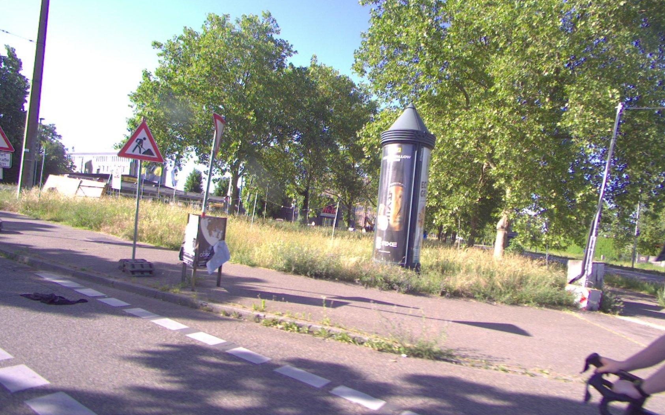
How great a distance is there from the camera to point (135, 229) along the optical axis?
40.3ft

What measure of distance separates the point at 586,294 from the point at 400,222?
5823 millimetres

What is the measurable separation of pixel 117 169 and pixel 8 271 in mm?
26288

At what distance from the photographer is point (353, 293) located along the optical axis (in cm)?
856

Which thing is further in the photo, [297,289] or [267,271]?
[267,271]

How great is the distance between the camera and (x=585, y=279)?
13.4 metres

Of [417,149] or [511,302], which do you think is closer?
[511,302]

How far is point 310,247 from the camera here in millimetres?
10797

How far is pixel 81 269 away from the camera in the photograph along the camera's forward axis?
744 centimetres

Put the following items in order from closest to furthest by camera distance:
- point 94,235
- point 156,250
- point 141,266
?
point 141,266 → point 156,250 → point 94,235

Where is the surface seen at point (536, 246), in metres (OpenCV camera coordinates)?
(9.40, 1.72, 17.50)

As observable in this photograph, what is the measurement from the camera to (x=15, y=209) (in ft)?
57.5

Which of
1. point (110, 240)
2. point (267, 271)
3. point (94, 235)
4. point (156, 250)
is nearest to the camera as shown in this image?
point (267, 271)

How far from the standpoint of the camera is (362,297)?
8.22 metres

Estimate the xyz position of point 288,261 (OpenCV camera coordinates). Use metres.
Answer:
(-1.08, 1.29, 9.74)

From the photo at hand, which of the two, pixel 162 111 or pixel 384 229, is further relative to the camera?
pixel 162 111

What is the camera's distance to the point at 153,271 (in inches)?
296

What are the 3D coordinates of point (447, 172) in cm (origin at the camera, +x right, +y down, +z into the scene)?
(592, -176, 1986)

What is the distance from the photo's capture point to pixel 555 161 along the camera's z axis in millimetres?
16086

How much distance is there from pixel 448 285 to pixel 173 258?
24.2 feet

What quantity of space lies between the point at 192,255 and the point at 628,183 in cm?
2090

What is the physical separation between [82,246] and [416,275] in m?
8.79

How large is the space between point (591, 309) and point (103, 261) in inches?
511
